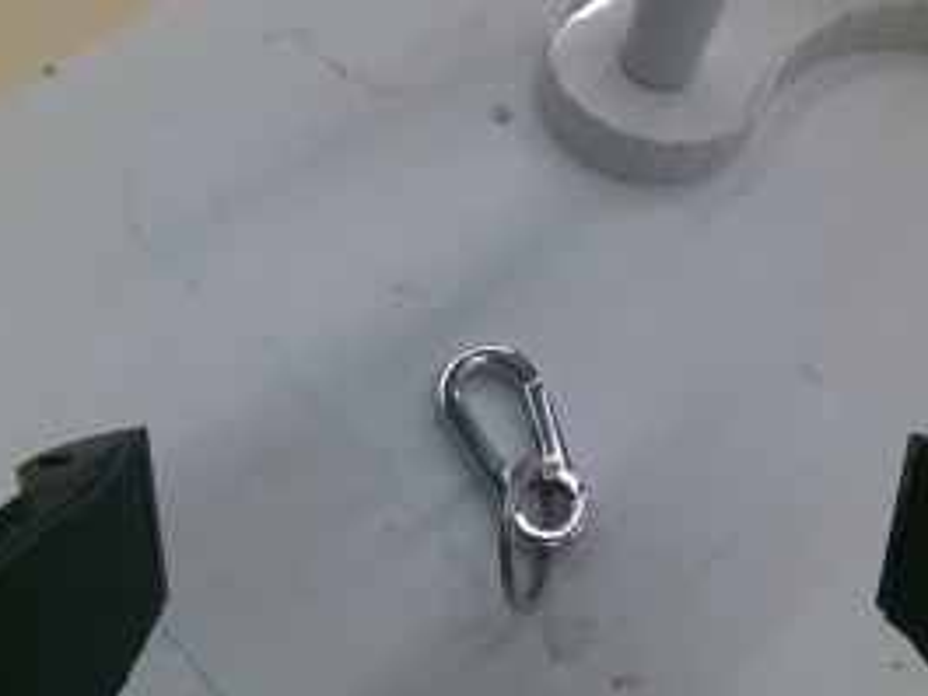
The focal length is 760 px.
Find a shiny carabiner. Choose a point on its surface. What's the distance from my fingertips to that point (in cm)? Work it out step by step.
Where the fingertips would meet: at (509, 470), depth ≈ 11.4 cm
Shiny carabiner: at (544, 473), depth ≈ 16.7 cm
Ahead = object depth − fingertip depth = 16.7 − 11.4 = 5.3 cm
Right of the fingertips ≈ 1.2 cm
Down from the fingertips ≈ 0.4 cm
Distance = √(ahead² + right² + down²) = √(5.3² + 1.2² + 0.4²) = 5.4 cm
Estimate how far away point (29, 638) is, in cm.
6.7
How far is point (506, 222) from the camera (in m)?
0.192
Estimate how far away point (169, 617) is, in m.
0.155
